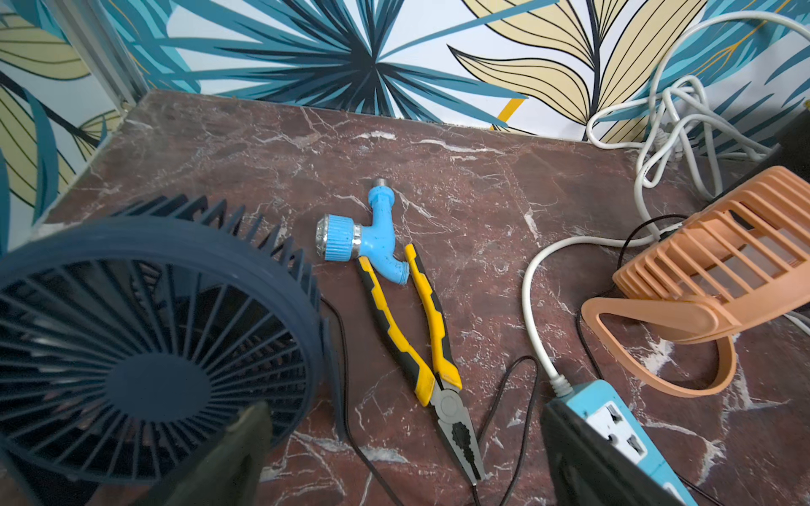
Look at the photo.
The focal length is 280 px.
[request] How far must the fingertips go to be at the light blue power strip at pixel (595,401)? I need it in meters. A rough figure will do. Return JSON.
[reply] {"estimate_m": 0.18}
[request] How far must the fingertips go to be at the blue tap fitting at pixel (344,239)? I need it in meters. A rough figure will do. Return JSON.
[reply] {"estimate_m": 0.16}
